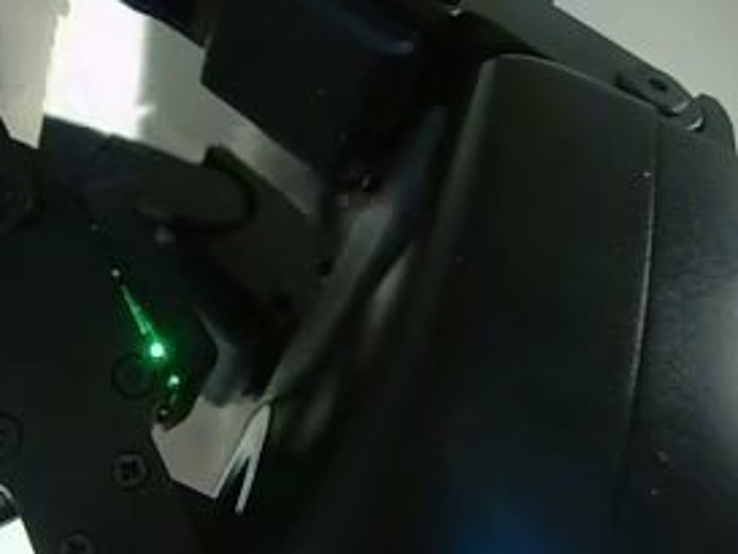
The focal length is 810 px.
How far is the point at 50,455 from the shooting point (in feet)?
0.229

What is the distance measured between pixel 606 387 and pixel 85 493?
4.4 cm

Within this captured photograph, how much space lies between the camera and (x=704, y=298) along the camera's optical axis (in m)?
0.071

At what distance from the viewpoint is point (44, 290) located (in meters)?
0.074

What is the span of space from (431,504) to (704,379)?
0.97 inches

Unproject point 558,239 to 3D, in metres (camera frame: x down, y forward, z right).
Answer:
(-0.003, 0.069, 0.015)

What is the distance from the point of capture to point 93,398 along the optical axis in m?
0.072

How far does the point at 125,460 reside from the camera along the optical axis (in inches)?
2.79

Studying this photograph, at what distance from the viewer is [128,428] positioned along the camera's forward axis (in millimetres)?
72

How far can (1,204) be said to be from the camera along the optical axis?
0.074 m

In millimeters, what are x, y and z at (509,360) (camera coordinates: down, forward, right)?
(6, 62, 10)

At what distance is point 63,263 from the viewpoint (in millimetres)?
75

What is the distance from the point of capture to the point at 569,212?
0.233 ft

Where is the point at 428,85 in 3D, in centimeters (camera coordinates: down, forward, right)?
(-2.3, 9.7, 0.7)
